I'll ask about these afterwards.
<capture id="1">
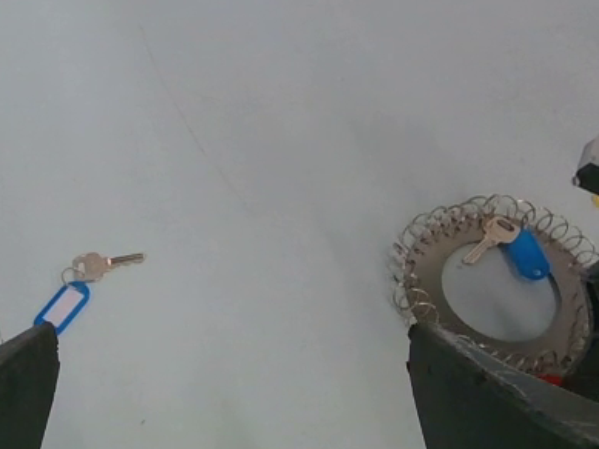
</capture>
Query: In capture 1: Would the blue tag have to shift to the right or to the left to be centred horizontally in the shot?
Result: Right.
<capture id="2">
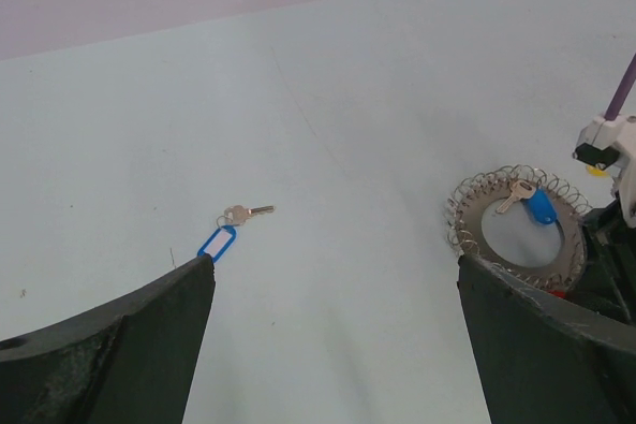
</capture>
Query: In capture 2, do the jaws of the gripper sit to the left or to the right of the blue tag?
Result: Right.
